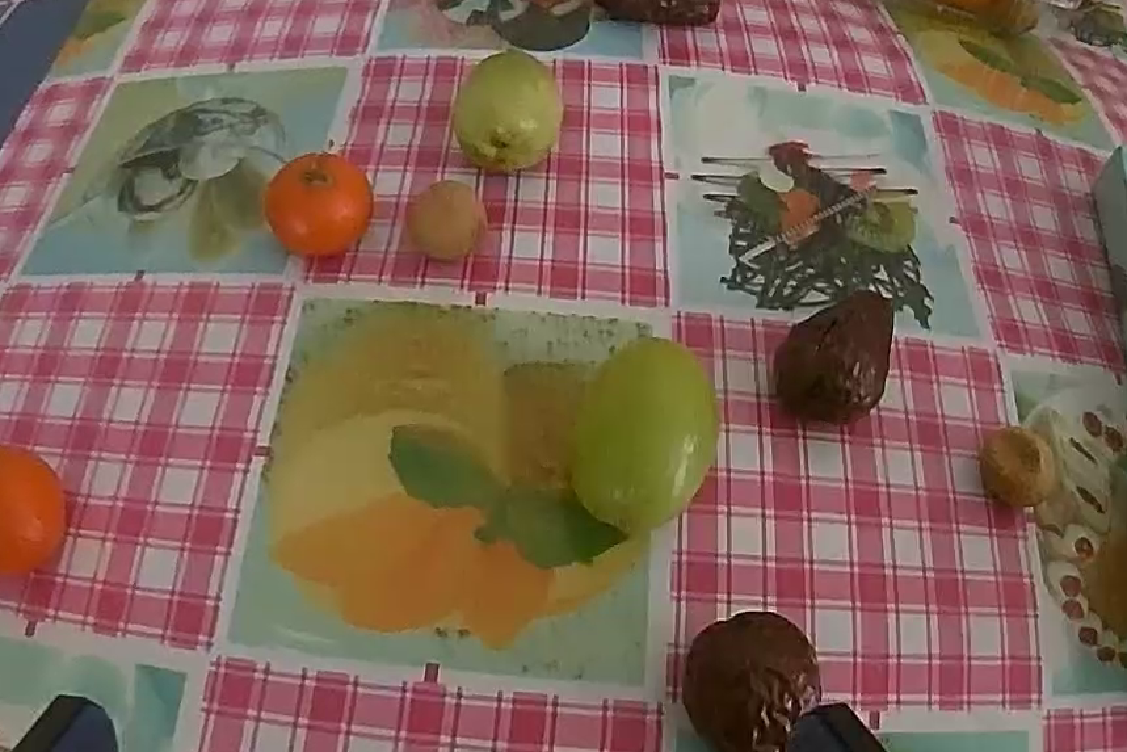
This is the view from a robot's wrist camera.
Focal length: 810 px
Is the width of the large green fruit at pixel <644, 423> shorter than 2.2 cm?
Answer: no
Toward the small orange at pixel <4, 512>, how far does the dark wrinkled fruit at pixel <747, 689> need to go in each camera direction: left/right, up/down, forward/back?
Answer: left: 19.8 cm; up: 3.9 cm; forward: 3.2 cm
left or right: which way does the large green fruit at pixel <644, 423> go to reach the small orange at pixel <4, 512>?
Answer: left
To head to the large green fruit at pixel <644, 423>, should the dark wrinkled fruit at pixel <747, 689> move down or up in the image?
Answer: up
